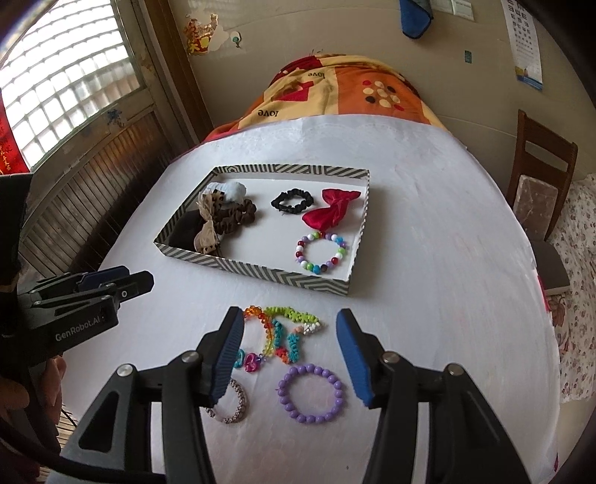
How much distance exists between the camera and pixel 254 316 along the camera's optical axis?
0.887ft

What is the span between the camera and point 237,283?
0.31 metres

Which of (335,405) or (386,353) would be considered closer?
(386,353)

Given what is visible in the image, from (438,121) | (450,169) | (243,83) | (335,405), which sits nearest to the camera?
(335,405)

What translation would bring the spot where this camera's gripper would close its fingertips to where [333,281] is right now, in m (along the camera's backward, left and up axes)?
(-0.114, -0.048, 0.007)

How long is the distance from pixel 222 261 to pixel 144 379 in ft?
0.79

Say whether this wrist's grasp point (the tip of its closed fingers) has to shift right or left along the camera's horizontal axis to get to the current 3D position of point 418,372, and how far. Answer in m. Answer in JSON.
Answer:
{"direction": "right", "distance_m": 0.049}

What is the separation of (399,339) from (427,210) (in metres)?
0.22

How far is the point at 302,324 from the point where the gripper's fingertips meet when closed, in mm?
132

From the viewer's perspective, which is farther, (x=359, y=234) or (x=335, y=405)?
(x=359, y=234)

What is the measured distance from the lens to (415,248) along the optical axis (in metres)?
0.29

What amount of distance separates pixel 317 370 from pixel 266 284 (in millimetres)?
130

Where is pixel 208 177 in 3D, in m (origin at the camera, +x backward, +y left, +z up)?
(-0.452, 0.172, 0.165)

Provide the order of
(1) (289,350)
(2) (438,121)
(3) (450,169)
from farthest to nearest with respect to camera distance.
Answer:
(2) (438,121)
(3) (450,169)
(1) (289,350)

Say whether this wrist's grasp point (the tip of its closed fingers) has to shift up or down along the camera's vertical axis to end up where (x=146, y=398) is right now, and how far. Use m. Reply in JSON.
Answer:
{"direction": "down", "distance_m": 0.018}

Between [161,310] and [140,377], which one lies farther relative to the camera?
[161,310]

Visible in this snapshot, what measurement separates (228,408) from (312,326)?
134 mm

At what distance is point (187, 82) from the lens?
0.63 meters

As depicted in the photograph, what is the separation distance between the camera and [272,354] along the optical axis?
0.778ft

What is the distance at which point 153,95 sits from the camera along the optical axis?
54.6 centimetres

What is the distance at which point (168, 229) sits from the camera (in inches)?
14.77

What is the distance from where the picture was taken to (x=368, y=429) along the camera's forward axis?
0.547ft

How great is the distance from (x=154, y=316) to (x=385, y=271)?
1.106 ft

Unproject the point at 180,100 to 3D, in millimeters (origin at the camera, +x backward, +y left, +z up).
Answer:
(-650, 410, 583)

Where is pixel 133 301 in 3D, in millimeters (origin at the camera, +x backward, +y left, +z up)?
(-322, 265, -81)

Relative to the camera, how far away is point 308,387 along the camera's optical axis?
20.8cm

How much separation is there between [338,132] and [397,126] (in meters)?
0.14
